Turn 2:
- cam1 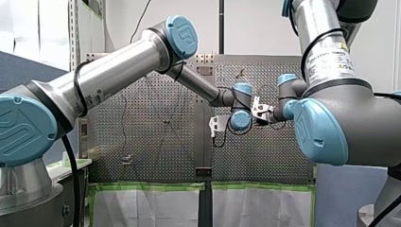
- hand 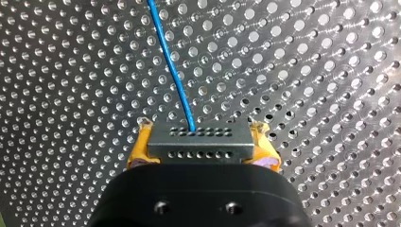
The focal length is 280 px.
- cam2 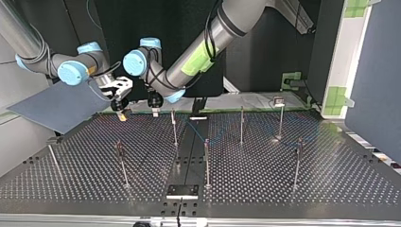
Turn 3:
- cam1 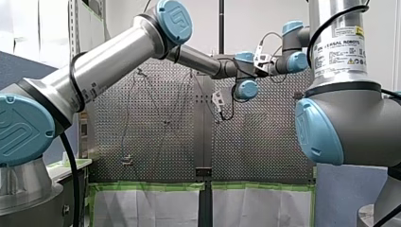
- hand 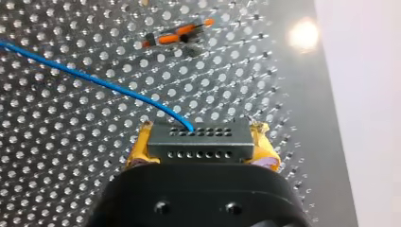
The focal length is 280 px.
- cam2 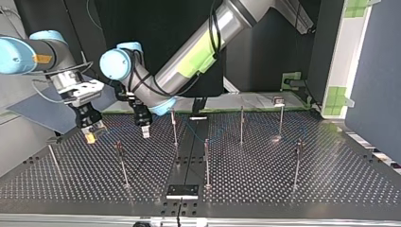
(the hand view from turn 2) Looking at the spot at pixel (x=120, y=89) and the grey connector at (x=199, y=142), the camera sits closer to the grey connector at (x=199, y=142).
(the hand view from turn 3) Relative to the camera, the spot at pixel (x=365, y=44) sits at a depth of 12 inches.
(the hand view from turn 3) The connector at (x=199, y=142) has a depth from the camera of 4 inches.
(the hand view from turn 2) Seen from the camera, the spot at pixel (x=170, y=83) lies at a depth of 12 inches.
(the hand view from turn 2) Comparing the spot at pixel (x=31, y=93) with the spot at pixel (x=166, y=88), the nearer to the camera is the spot at pixel (x=166, y=88).
